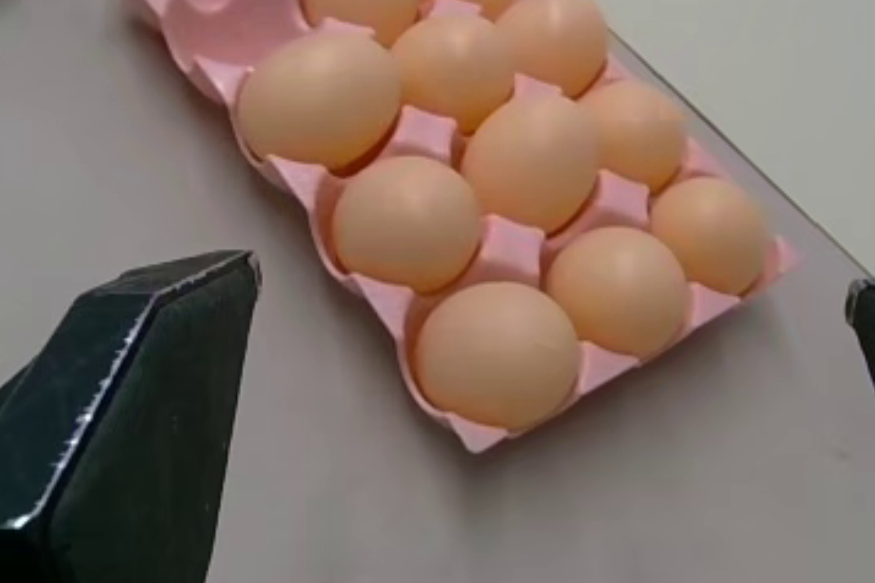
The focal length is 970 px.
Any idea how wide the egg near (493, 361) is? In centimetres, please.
~4.1 centimetres.

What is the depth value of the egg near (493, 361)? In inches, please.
~9.4 inches.

